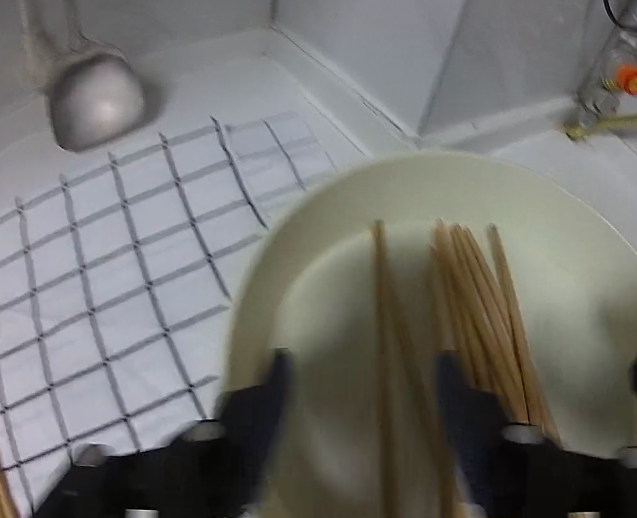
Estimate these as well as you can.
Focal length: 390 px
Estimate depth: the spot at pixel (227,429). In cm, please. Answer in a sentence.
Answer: Its depth is about 8.3 cm.
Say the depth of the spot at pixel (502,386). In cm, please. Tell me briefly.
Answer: 20.4 cm, roughly.
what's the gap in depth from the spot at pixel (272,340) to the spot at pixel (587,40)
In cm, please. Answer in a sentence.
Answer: It's 9.3 cm farther away.
